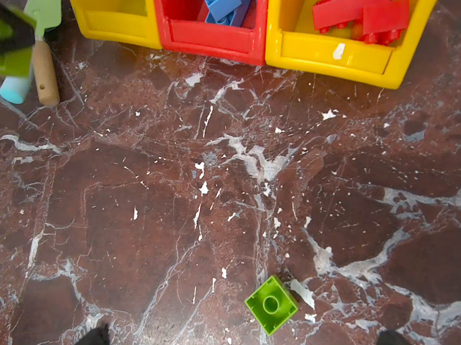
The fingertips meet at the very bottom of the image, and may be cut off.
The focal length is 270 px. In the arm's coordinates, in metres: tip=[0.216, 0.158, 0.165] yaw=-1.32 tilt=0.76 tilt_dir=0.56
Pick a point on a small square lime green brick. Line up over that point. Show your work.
Small square lime green brick: at (271, 302)
Where the gripper would land: (282, 294)
Offset right in the picture: about -0.009 m
Offset up in the picture: about -0.007 m
Picture right, in the arm's axes = (cos(yaw), sin(yaw)) = (cos(-1.32), sin(-1.32)) = (0.248, -0.969)
Picture up, in the arm's axes = (-sin(yaw), cos(yaw)) = (0.969, 0.248)
Move = offset right * picture right + offset up * picture up = -0.009 * (0.248, -0.969) + (-0.007) * (0.969, 0.248) = (-0.009, 0.007) m
Goal = tip + move = (0.216, 0.158) + (-0.009, 0.007) = (0.207, 0.165) m
Length of the move = sqrt((-0.009)^2 + 0.007^2) = 0.011 m
Already lined up (within 0.02 m)? 0.011 < 0.02, so yes
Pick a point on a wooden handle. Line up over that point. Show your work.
Wooden handle: at (46, 87)
Where the gripper would land: (282, 294)
Offset right in the picture: about -0.285 m
Offset up in the picture: about 0.228 m
Picture right, in the arm's axes = (cos(yaw), sin(yaw)) = (cos(-1.32), sin(-1.32)) = (0.248, -0.969)
Picture up, in the arm's axes = (-sin(yaw), cos(yaw)) = (0.969, 0.248)
Move = offset right * picture right + offset up * picture up = -0.285 * (0.248, -0.969) + 0.228 * (0.969, 0.248) = (0.150, 0.333) m
Goal = tip + move = (0.216, 0.158) + (0.150, 0.333) = (0.366, 0.491) m
Length of the move = sqrt(0.150^2 + 0.333^2) = 0.365 m
Already lined up (within 0.02 m)? 0.365 >= 0.02, so no
